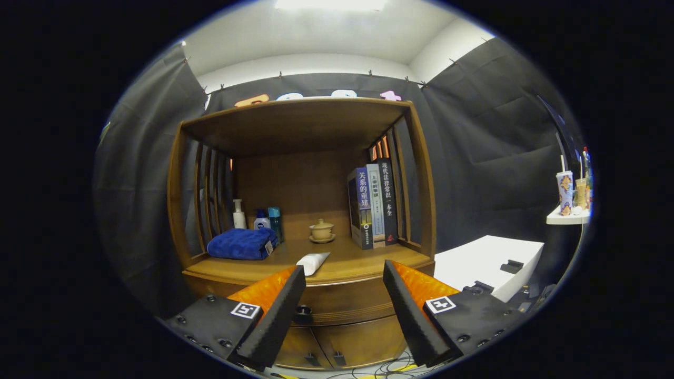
Input: Figure out the depth difference between point (479,139) and the closer point (313,128)
Give it in centimetres.
Output: By about 36.7 cm.
Input: Can you tell me whether point (301,172) or point (461,174) is closer to the camera?
Output: It's point (301,172).
Input: Now determine: point (468,193) or point (360,133), which is farther from the camera?
Output: Point (468,193) is the more distant one.
Input: From this vantage point, how far off is point (452,99)? Give it in centimetres.
Output: 97.6 cm from the camera.
Input: How far apart are point (452,99) and point (301,172) in real space, point to point? Give it in centimetres.
Output: Approximately 137.5 cm.
Input: If you measured straight from point (360,133) to point (461,174) with a ruler, what would you get? Give it in centimetres.
Output: I'd say 88.1 cm.
